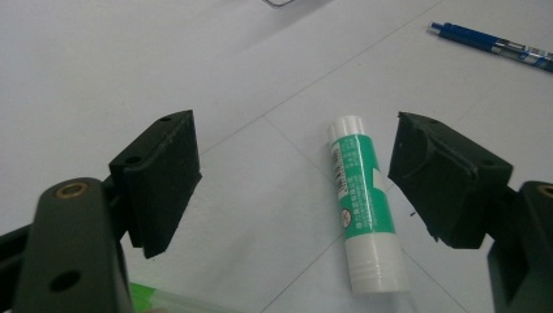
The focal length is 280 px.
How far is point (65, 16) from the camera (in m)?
0.247
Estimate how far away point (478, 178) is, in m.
0.071
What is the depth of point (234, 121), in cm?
19.4
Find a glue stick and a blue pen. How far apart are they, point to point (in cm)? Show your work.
Glue stick: pixel (360, 209), depth ≈ 13.9 cm
Blue pen: pixel (496, 44), depth ≈ 23.5 cm
Offset in the image plane ≈ 18.6 cm
Depth offset = 23.5 - 13.9 = 9.6 cm
Total distance = sqrt(offset in the image plane^2 + depth offset^2) = sqrt(18.6^2 + 9.6^2) = 20.9 cm
